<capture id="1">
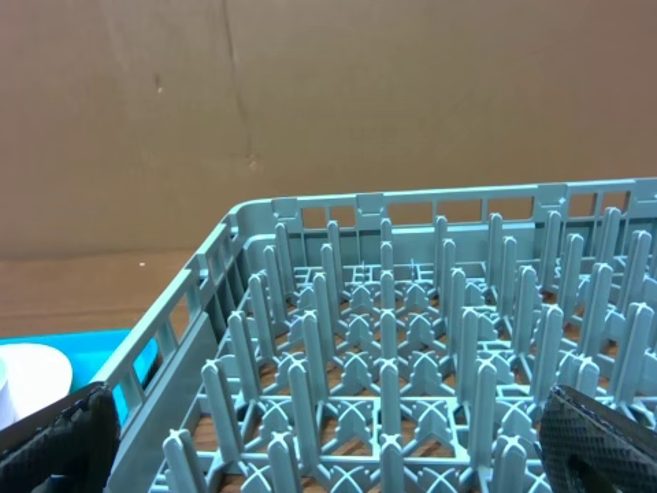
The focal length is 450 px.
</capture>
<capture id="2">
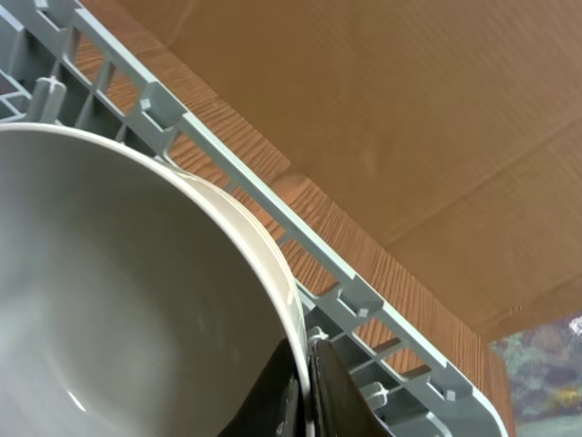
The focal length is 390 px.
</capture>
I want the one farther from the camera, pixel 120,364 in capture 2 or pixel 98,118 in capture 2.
Pixel 98,118 in capture 2.
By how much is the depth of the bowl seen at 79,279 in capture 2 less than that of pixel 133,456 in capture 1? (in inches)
5 inches.
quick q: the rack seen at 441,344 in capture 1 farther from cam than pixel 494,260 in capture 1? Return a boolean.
False
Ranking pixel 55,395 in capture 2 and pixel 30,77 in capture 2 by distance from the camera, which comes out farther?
Pixel 30,77 in capture 2.
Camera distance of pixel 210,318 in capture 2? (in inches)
5 inches.
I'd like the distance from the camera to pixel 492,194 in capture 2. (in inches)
17 inches.
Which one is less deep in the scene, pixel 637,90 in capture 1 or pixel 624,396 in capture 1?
Pixel 624,396 in capture 1.
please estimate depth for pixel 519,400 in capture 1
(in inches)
12 inches.
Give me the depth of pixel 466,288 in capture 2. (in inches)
20 inches.
